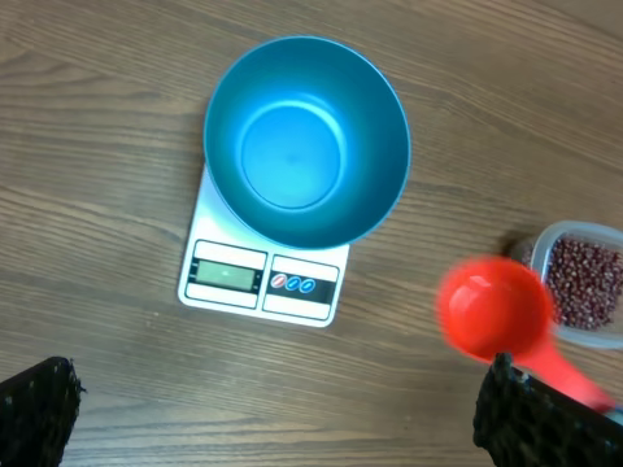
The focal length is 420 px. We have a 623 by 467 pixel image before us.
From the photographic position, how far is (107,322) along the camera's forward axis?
0.37 meters

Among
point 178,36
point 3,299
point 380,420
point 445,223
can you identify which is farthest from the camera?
point 445,223

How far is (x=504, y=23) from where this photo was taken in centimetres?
51.7

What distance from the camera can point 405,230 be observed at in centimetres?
46.5

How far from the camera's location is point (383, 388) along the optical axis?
17.72 inches

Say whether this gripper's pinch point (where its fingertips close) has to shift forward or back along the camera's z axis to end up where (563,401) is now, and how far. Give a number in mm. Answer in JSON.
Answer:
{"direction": "back", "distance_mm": 19}

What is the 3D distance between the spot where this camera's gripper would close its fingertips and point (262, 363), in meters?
0.33

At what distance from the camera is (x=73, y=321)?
36.1 centimetres

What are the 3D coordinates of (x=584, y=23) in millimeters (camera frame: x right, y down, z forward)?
(346, -266, 554)

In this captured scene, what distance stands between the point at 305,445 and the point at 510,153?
401 millimetres

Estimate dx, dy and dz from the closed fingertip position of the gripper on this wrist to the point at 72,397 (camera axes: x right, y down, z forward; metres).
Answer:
(-0.047, 0.003, -0.003)

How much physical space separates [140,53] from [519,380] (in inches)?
16.30

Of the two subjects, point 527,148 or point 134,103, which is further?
point 527,148

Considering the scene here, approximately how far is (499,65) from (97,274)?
49.8 centimetres

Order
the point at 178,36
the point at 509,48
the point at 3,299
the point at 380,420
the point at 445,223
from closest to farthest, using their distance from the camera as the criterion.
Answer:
the point at 3,299 < the point at 178,36 < the point at 380,420 < the point at 445,223 < the point at 509,48

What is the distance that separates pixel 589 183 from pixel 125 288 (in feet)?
1.83

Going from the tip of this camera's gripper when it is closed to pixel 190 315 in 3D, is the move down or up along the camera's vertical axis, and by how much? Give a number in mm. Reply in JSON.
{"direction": "down", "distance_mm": 44}

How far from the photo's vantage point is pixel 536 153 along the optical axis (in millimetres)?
524

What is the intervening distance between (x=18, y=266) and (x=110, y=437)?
0.17m

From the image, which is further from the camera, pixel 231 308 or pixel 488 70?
pixel 488 70

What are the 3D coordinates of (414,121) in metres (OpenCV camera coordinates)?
(0.113, -0.124, 0.473)

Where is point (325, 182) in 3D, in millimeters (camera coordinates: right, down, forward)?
(12, -48, 400)

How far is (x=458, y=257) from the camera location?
484 mm

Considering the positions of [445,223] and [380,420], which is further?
[445,223]

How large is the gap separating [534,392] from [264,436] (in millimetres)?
381

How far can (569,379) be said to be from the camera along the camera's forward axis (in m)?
0.23

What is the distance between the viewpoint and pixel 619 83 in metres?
0.57
